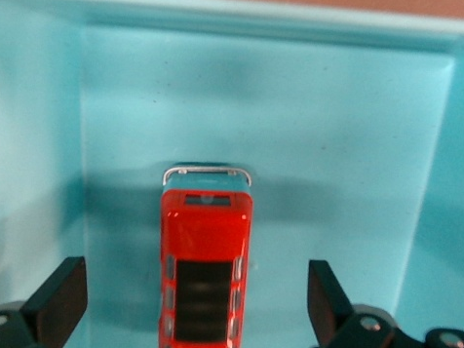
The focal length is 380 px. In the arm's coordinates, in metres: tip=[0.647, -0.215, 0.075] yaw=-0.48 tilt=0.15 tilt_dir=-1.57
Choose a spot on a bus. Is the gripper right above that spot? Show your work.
Bus: pixel (205, 276)
Going straight down, the gripper lands at: (200, 245)
Error right in the image ≈ 0.002 m
Error up in the image ≈ -0.017 m
Image right, in the arm's axes = (cos(yaw), sin(yaw)) = (cos(-0.48), sin(-0.48)) = (0.887, -0.462)
Image up, in the arm's axes = (-sin(yaw), cos(yaw)) = (0.462, 0.887)
Move = error right × image right + error up × image up = 0.002 × (0.887, -0.462) + (-0.017) × (0.462, 0.887) = (-0.006, -0.016) m
Target = tip + move = (0.647, -0.215) + (-0.006, -0.016) = (0.641, -0.231) m
Distance to move = √((-0.006)² + (-0.016)²) = 0.017 m
Lined up (within 0.02 m)? 0.017 < 0.02, so yes
